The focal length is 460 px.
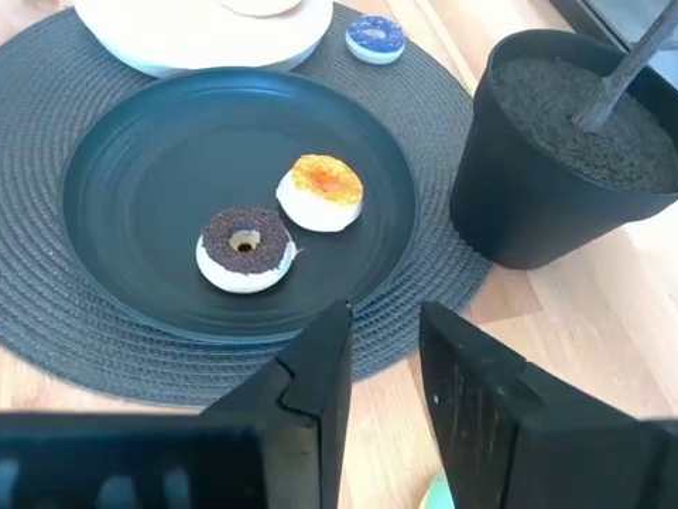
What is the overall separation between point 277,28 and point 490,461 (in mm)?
364

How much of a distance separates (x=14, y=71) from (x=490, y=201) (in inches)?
12.98

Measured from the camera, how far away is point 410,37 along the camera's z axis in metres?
0.412

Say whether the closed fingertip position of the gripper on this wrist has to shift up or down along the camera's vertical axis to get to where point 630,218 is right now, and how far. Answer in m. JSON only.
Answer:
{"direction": "up", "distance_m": 0.036}

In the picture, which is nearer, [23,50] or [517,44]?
[517,44]

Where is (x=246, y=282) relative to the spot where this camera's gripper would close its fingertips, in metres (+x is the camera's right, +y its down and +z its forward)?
(-0.059, -0.005, 0.124)

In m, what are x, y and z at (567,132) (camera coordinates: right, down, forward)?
(0.119, -0.064, 0.236)

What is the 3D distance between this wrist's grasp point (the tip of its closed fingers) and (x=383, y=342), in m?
0.141

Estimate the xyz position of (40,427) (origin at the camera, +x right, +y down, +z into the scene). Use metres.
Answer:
(-0.024, 0.014, 0.036)

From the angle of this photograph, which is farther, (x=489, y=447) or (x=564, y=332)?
(x=564, y=332)

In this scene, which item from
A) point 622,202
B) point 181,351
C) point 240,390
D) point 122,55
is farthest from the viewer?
point 122,55

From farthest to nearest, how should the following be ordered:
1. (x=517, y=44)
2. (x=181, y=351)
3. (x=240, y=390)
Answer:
(x=517, y=44), (x=181, y=351), (x=240, y=390)

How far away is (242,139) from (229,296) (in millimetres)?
116

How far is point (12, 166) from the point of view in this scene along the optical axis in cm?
27.5

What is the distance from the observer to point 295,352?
0.078 meters

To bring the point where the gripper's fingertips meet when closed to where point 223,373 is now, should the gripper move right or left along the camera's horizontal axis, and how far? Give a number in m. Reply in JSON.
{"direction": "left", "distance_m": 0.069}

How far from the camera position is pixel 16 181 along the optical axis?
26.9cm

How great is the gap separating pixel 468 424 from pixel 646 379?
24.3cm

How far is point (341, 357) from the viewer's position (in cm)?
7.8

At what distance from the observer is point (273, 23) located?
1.190ft

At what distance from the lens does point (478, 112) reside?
0.783 ft

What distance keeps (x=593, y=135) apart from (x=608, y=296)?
0.108 metres

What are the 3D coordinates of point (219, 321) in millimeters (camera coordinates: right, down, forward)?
(-59, 33, 228)

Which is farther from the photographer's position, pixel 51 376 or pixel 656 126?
pixel 656 126

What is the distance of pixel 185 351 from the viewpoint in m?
0.229

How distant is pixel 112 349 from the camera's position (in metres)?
0.225

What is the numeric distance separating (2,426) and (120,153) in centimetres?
26.6
